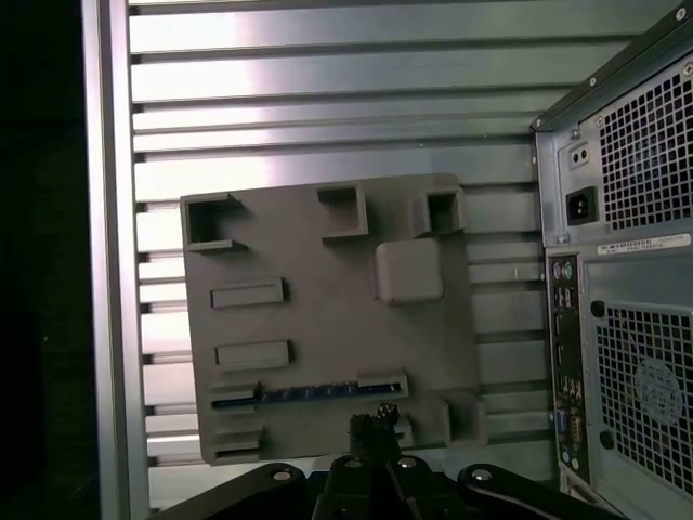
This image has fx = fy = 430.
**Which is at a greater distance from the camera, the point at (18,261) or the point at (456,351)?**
point at (18,261)

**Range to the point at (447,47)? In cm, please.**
34.7

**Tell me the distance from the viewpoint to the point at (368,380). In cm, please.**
30.7

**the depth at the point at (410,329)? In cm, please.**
33.3

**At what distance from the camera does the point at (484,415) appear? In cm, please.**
29.5

